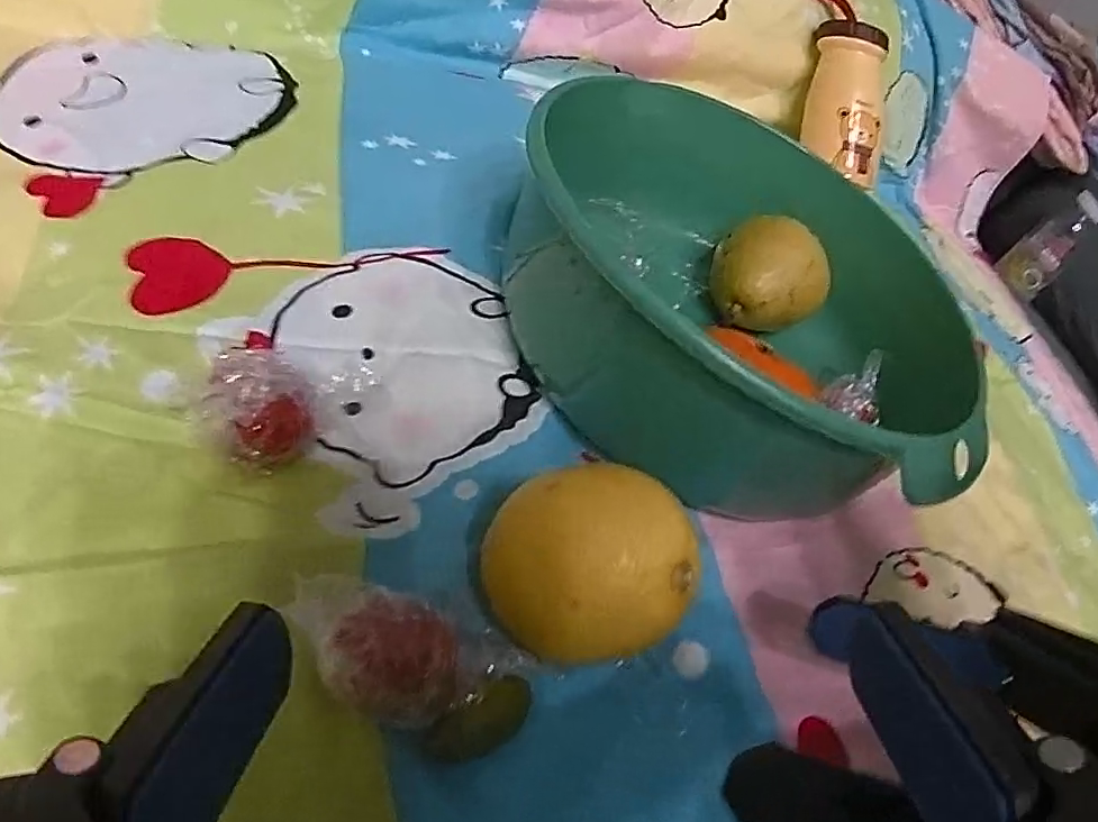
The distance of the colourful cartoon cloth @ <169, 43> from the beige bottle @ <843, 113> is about 47.9 cm.
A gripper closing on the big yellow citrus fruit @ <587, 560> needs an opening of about 5.4 cm.
